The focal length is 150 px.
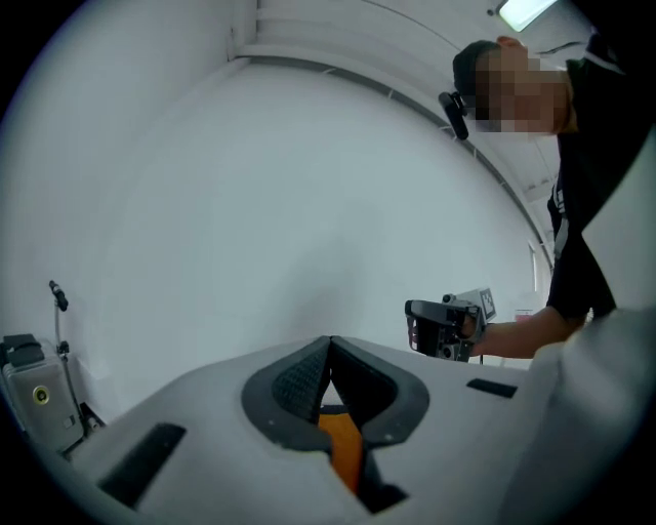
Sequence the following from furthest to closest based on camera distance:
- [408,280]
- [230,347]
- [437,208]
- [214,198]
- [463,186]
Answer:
[463,186], [437,208], [408,280], [214,198], [230,347]

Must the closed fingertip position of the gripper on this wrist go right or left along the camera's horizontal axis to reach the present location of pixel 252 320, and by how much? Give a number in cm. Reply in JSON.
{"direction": "left", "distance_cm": 26.2}

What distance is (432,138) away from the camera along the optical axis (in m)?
0.909

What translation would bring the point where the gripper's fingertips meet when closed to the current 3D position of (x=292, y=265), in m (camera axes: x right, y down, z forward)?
(-0.135, -0.041, 0.425)

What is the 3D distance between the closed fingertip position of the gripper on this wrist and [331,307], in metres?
0.445

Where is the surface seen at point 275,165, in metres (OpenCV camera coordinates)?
(-0.229, -0.413, 0.582)

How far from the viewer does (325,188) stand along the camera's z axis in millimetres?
616

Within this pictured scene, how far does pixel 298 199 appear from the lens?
58.1 centimetres

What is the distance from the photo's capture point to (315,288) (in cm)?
54.0

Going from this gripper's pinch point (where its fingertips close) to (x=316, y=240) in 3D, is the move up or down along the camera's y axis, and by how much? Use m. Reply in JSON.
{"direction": "up", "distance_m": 0.133}

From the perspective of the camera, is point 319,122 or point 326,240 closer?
point 326,240

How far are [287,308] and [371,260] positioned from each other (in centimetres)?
36.8

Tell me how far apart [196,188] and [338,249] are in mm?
650

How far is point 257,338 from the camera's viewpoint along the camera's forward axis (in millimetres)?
461

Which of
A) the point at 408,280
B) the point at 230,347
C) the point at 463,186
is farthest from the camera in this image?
the point at 463,186

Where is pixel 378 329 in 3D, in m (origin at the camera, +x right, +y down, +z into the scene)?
(0.200, 0.271, 0.569)

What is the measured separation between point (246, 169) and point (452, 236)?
1118mm

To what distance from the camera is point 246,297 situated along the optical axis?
1.569 feet

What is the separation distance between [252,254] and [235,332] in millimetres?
275

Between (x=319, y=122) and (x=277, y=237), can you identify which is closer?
(x=277, y=237)

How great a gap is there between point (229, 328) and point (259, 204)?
46.0cm

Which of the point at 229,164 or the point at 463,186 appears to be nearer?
the point at 229,164

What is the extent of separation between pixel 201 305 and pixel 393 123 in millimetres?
1483

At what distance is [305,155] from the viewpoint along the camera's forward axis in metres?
0.624

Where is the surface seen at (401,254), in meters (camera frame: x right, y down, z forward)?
(0.323, -0.030, 0.649)

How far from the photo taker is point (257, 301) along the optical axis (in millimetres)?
485

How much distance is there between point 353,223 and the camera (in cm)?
61.8
